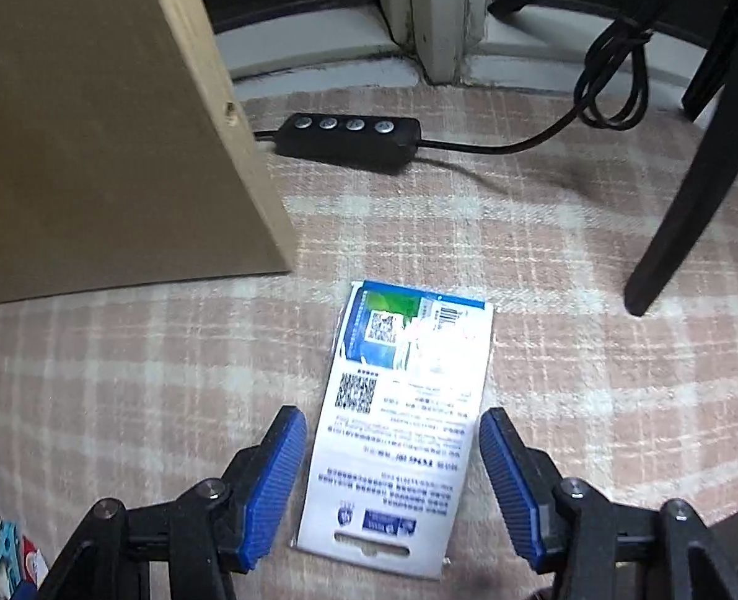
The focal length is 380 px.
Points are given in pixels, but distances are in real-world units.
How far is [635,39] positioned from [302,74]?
0.167 metres

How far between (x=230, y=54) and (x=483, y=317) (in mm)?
205

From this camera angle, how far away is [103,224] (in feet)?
0.399

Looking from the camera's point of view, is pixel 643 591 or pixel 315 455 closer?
pixel 643 591

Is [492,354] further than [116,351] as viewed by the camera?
No

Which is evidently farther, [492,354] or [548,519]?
[492,354]

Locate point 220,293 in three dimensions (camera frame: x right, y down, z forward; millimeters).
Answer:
(-64, -3, 154)

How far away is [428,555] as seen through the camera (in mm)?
111

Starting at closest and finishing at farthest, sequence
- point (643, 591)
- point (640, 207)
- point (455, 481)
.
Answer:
point (643, 591) < point (455, 481) < point (640, 207)

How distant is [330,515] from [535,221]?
13.7 cm

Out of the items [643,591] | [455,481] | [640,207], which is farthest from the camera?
[640,207]

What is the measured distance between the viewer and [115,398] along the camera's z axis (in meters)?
0.149

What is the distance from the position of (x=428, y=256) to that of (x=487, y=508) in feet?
0.318

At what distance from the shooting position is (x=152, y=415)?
143mm

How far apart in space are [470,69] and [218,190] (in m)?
0.145

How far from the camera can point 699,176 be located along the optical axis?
83mm

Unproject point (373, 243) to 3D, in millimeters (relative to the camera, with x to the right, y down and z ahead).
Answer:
(2, -22, 150)

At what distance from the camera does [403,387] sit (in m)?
0.126

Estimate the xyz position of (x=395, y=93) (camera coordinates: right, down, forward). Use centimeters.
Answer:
(1.2, -10.4, 17.2)

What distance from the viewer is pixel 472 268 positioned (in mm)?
141

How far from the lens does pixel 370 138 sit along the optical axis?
150 millimetres

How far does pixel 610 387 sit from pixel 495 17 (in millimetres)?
194

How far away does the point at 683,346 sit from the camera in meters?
0.118
